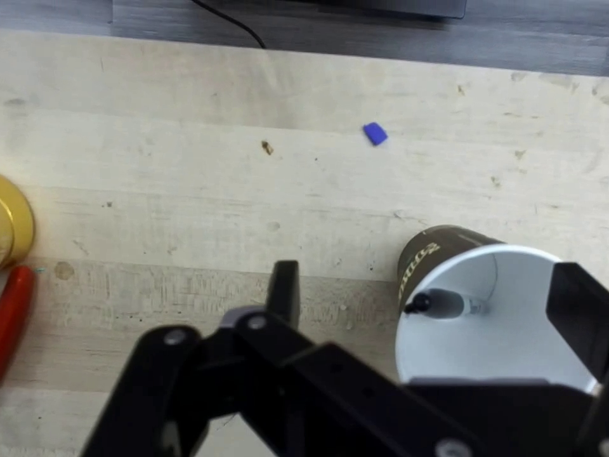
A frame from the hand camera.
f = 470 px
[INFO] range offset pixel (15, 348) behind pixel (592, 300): 197 millimeters.
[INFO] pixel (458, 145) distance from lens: 279 millimeters.
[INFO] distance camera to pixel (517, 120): 274 millimeters.
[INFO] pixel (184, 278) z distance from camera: 307 millimeters.
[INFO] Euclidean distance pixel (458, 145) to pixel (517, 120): 38 millimeters.
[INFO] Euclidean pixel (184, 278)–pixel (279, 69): 144 millimeters.
